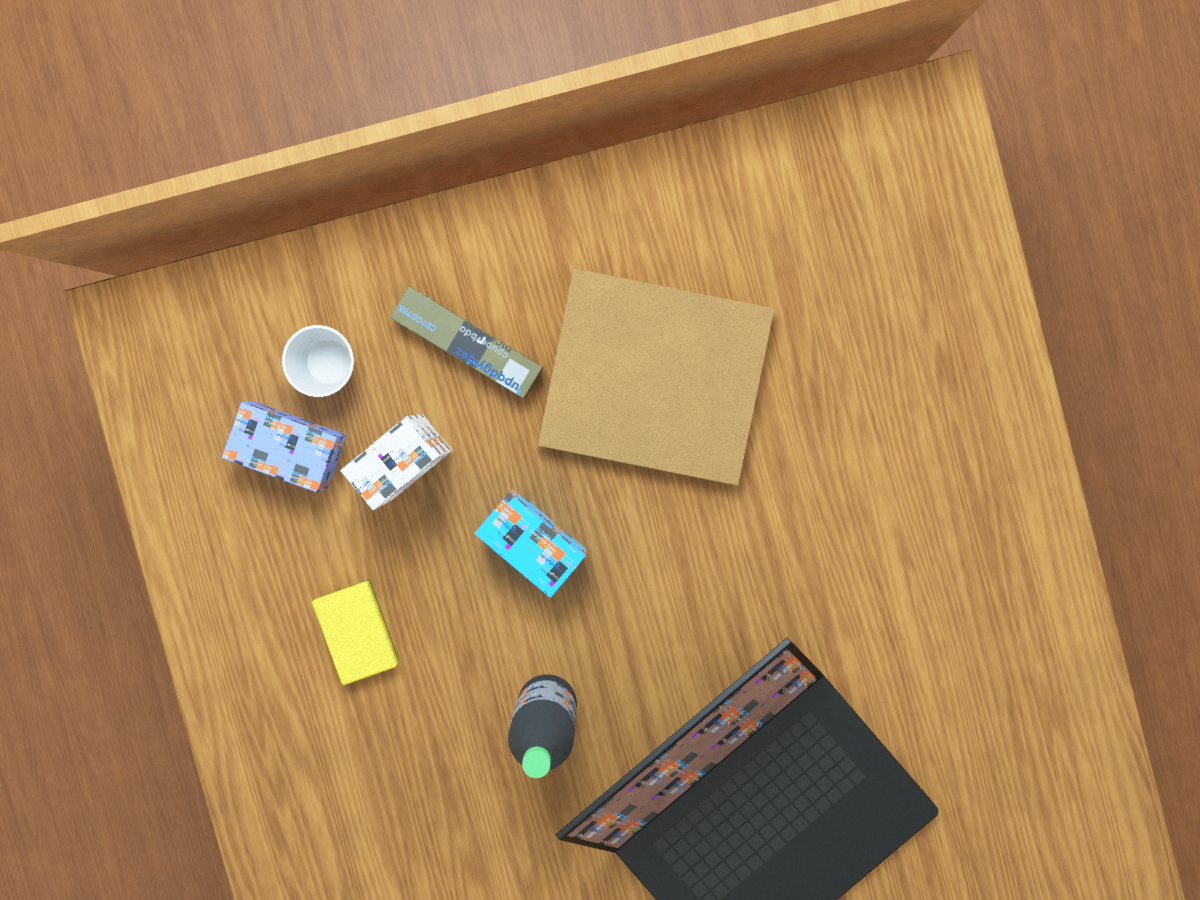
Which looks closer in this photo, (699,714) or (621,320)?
(699,714)

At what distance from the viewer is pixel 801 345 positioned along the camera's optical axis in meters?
1.859

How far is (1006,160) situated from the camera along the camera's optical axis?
2537mm

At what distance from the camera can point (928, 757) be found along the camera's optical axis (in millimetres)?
1882

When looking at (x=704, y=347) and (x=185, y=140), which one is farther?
(x=185, y=140)

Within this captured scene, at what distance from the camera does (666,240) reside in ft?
6.083

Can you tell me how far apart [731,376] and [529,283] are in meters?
0.280

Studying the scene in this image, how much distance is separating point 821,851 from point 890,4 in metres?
1.038

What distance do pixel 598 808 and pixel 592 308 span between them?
1.979ft

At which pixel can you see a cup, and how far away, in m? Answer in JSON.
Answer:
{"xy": [317, 361], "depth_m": 1.858}

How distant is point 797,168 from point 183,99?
3.977 ft

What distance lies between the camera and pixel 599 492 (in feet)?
6.129

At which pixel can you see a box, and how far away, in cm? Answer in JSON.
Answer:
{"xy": [396, 460], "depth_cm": 171.3}

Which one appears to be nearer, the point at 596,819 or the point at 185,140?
the point at 596,819

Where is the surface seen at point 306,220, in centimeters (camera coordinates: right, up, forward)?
(-41.4, 32.4, 207.5)

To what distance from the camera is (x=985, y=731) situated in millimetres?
1880

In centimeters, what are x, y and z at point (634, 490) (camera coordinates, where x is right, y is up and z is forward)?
(4.4, -5.1, 186.8)

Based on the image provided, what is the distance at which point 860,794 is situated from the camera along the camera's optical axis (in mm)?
1872

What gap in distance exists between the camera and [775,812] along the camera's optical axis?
1.872 metres
